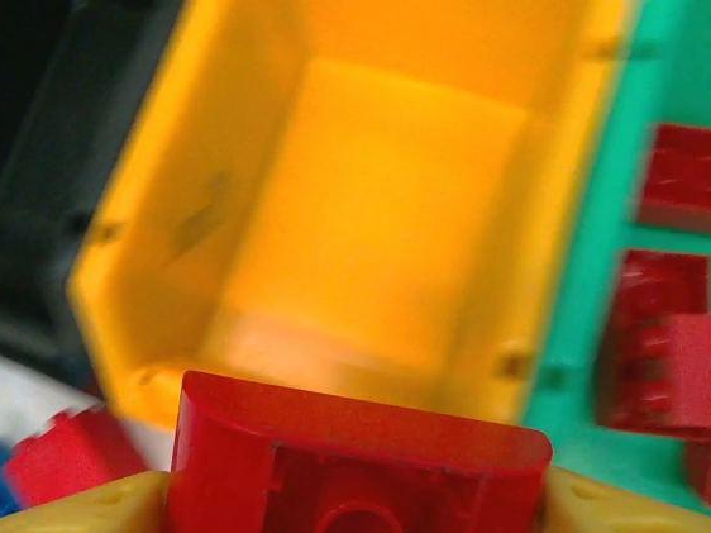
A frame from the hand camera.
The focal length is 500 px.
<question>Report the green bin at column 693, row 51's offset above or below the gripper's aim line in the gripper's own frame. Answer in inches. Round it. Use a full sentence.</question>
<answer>The up/down offset of the green bin at column 693, row 51 from the tool axis, in gripper coordinates, is 3 in up.</answer>
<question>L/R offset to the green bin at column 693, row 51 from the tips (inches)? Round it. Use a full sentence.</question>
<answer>With respect to the gripper tips, the lateral displacement of the green bin at column 693, row 51 is 4 in right.</answer>
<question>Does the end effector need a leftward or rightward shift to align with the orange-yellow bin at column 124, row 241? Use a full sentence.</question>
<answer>Compared with the jaws, the orange-yellow bin at column 124, row 241 is off to the left.</answer>
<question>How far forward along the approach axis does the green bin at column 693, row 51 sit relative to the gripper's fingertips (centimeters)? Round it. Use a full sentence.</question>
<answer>The axial distance from the jaws to the green bin at column 693, row 51 is 10 cm.</answer>
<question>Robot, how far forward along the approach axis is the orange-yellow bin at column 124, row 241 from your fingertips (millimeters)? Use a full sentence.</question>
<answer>The forward offset of the orange-yellow bin at column 124, row 241 from the gripper's fingertips along the approach axis is 64 mm.</answer>
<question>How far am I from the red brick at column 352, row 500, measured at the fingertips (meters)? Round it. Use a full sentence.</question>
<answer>The Euclidean distance from the gripper fingertips to the red brick at column 352, row 500 is 0.02 m.</answer>
